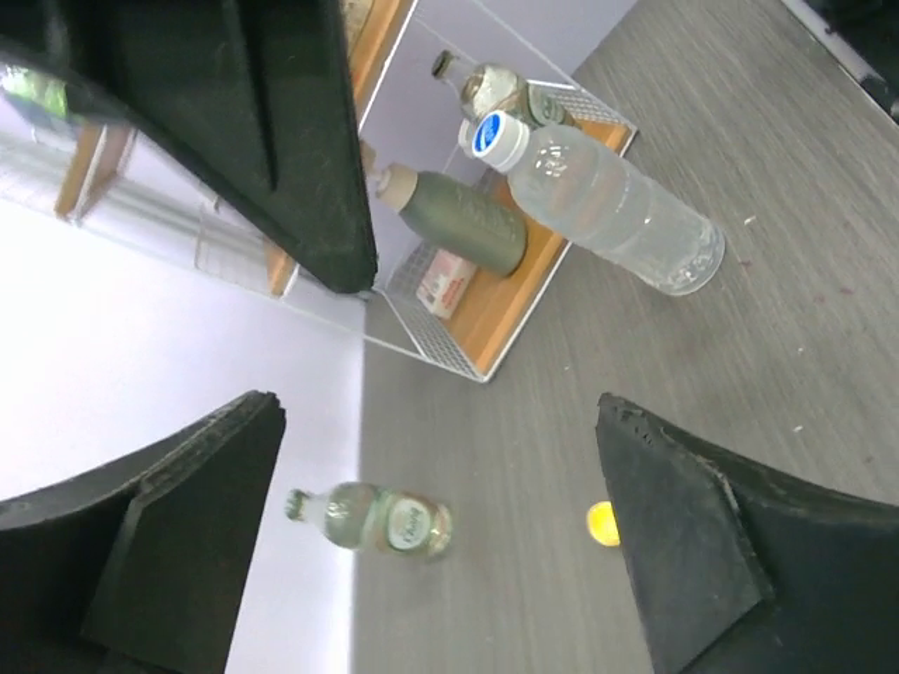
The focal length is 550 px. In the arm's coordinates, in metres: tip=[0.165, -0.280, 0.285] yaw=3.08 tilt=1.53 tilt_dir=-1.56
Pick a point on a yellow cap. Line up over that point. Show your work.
Yellow cap: pixel (600, 516)
Spot straight below the gripper: (892, 545)
Gap right in the picture ≈ -0.165 m
Gap up in the picture ≈ 0.055 m
Picture right, in the arm's axes = (cos(yaw), sin(yaw)) = (cos(3.08), sin(3.08)) = (-0.998, 0.062)
Picture up, in the arm's axes = (-sin(yaw), cos(yaw)) = (-0.062, -0.998)
Move = gap right × picture right + gap up × picture up = -0.165 × (-0.998, 0.062) + 0.055 × (-0.062, -0.998) = (0.161, -0.065) m
Goal = tip + move = (0.165, -0.280) + (0.161, -0.065) = (0.326, -0.345) m
Length of the move = √(0.161² + (-0.065)²) = 0.174 m
Lined up before moving (within 0.02 m)? 0.174 ≥ 0.02, so no
